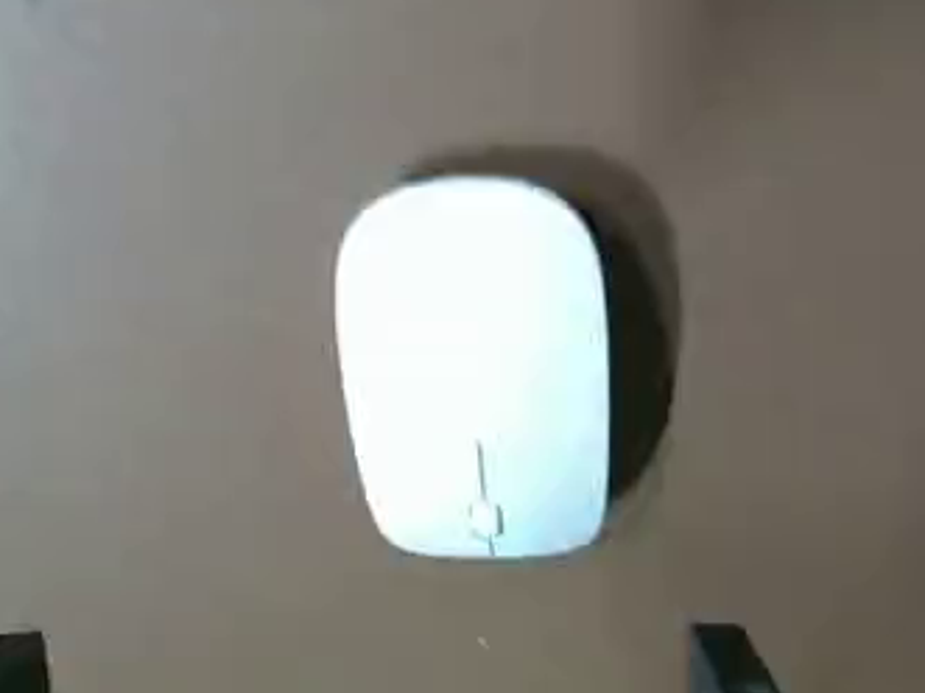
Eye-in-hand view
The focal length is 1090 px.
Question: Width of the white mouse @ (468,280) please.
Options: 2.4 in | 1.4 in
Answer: 2.4 in

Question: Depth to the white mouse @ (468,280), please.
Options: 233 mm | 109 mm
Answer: 233 mm

